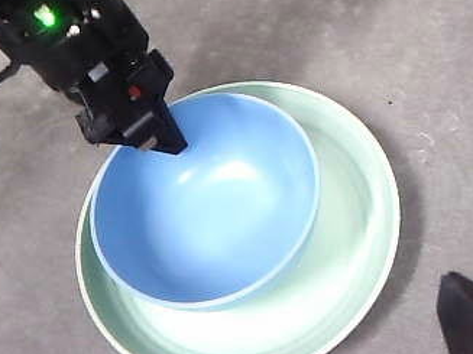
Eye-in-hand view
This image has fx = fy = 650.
With the gripper as reference, the plate at (249, 343) sits to the right.
The left/right gap between the gripper fingers and the blue bowl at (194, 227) measures 0.3 cm to the left.
For pointing at the plate at (249, 343), the required shift in the wrist image is down.
